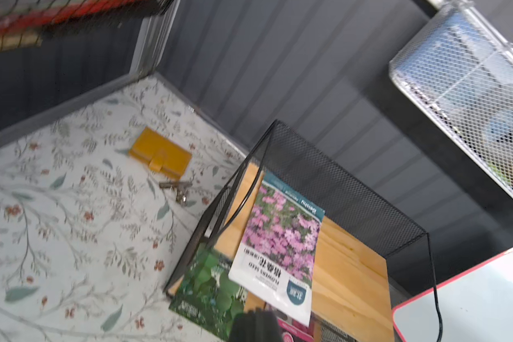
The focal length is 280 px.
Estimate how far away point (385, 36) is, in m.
0.489
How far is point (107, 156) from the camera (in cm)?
49.6
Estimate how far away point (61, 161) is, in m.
0.449
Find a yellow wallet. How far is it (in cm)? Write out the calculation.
Pixel: (154, 150)
Opposite edges: (136, 140), (185, 170)
Apparent size = √((185 − 136)² + (170 − 140)²) = 57 px
Physical size ≈ 10.5 cm
Distance from the camera = focal length × physical size ÷ apparent size = 280 × 10.5 ÷ 57 = 51.6 cm
